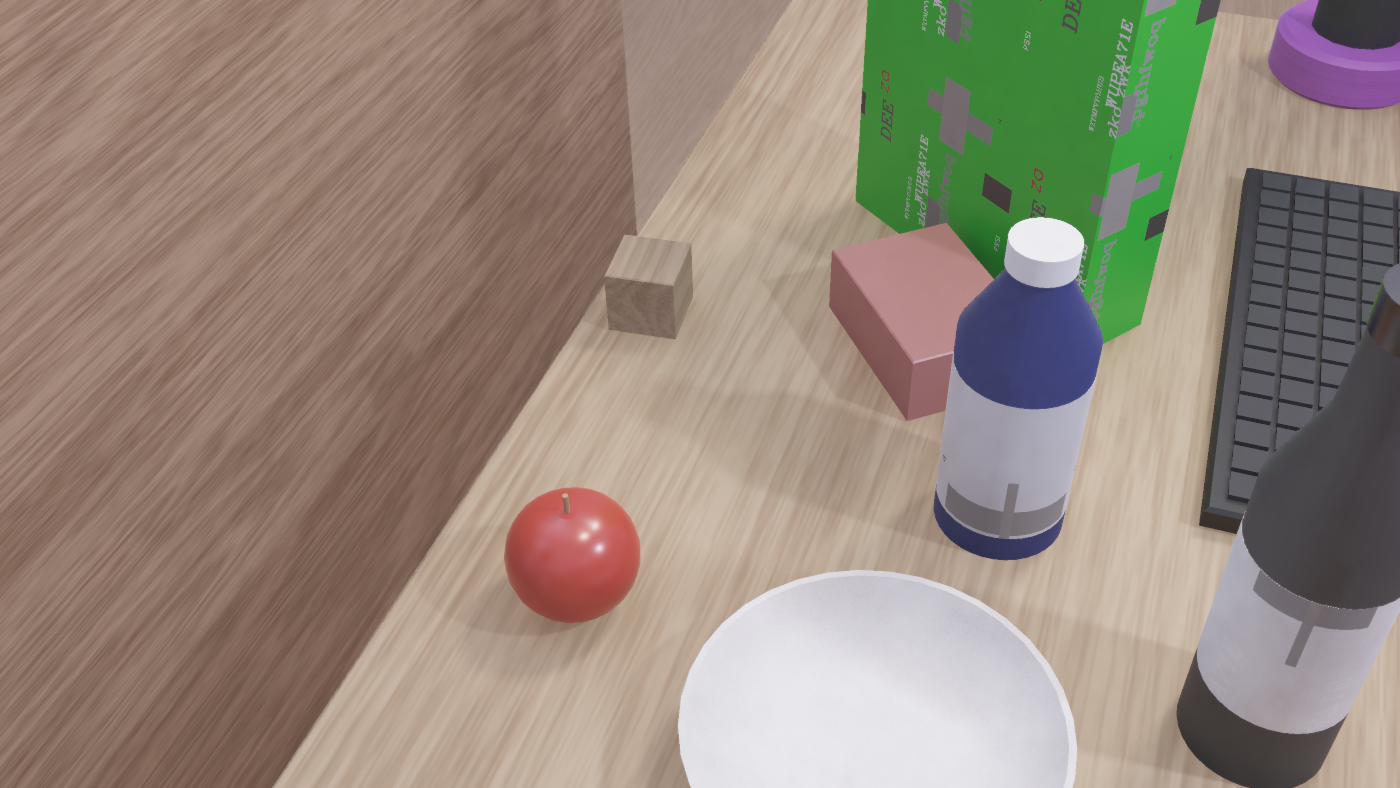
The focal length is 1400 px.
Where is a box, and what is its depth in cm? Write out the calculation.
Location: (907, 309)
Edges: (859, 350), (982, 267)
Size in the image = √((982 − 859)² + (350 − 267)²) = 148 px
Real size ≈ 7.9 cm
Depth = focal length × real size / size in the image = 1400 × 7.9 / 148 = 74.7 cm
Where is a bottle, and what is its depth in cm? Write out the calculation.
Location: (1018, 398)
Edges: (950, 373), (1089, 403)
Size in the image = √((1089 − 950)² + (403 − 373)²) = 142 px
Real size ≈ 5.9 cm
Depth = focal length × real size / size in the image = 1400 × 5.9 / 142 = 58.2 cm
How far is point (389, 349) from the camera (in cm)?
96.0
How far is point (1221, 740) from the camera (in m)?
0.553
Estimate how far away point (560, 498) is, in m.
0.611
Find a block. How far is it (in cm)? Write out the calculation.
Location: (649, 286)
Edges: (642, 333), (654, 238)
Size in the image = √((654 − 642)² + (333 − 238)²) = 96 px
Real size ≈ 5.3 cm
Depth = focal length × real size / size in the image = 1400 × 5.3 / 96 = 77.3 cm
